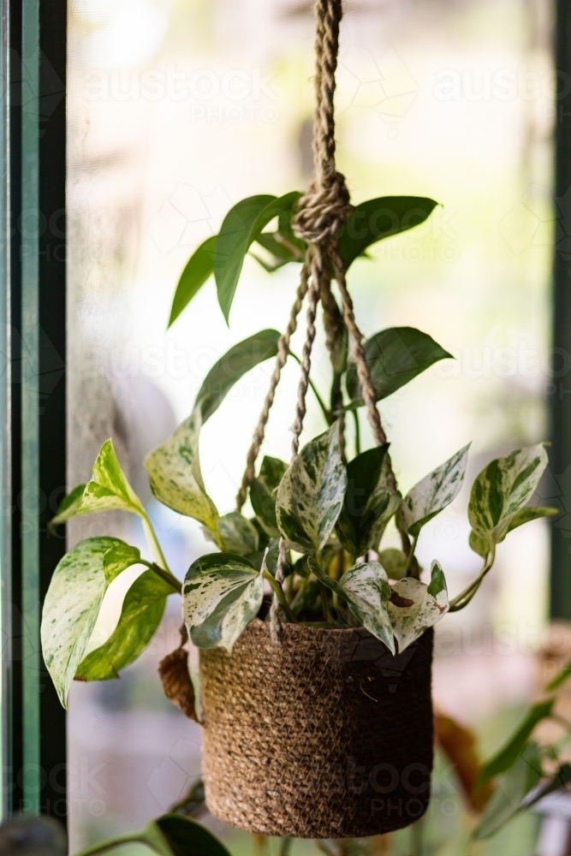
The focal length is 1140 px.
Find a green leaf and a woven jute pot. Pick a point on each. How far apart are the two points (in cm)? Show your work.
Green leaf: at (75, 608), depth: about 69.3 cm
Woven jute pot: at (317, 733), depth: about 70.1 cm
Gap across the image: about 16.7 cm
Depth gap = 70.1 - 69.3 = 0.8 cm
Distance = sqrt(gap across the image^2 + depth gap^2) = sqrt(16.7^2 + 0.8^2) = 16.7 cm
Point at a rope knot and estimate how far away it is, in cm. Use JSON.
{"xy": [322, 211], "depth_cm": 75.5}
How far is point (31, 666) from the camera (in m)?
0.887
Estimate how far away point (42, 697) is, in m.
0.888
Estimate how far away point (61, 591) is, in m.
0.702
